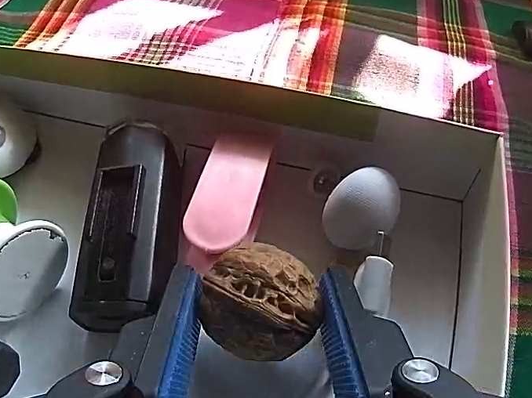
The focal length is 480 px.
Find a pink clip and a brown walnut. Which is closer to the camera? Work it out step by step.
Pink clip: pixel (231, 191), depth ≈ 13.1 cm
Brown walnut: pixel (259, 301), depth ≈ 10.5 cm
Depths: 10.5 < 13.1
Closer to the camera: brown walnut
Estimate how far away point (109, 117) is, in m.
0.172
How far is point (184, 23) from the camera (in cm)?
22.0
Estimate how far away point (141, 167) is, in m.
0.136
